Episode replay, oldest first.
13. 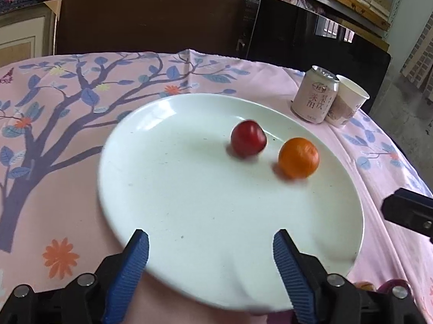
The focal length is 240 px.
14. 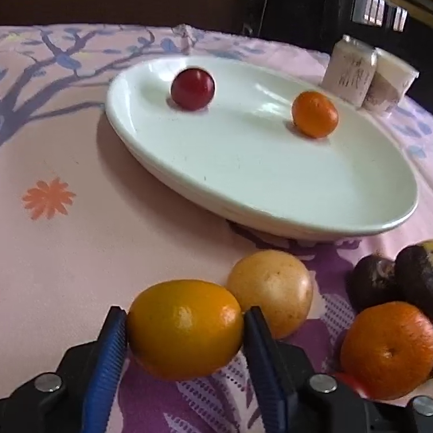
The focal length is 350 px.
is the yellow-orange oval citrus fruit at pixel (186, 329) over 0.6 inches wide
Yes.
